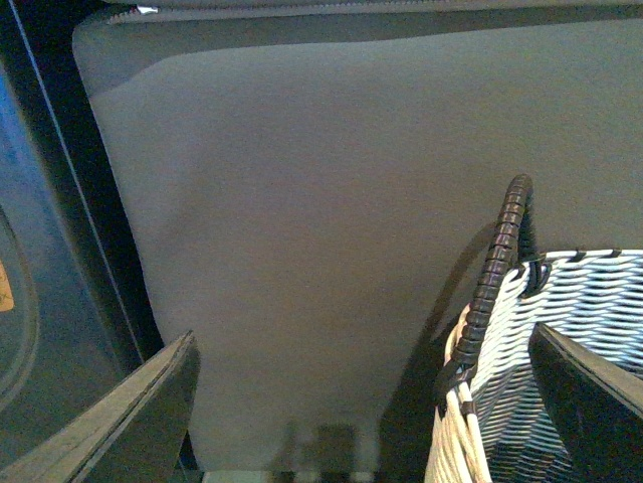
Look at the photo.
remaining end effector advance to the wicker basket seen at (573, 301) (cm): 18.2
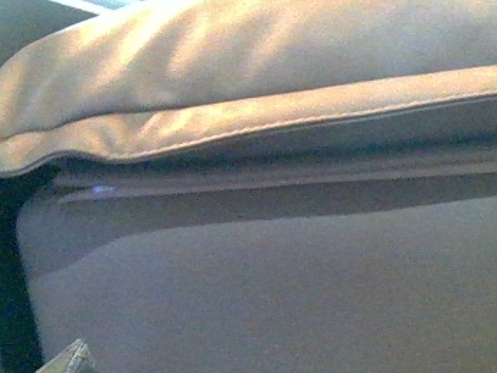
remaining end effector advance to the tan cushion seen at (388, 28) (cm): 19.2
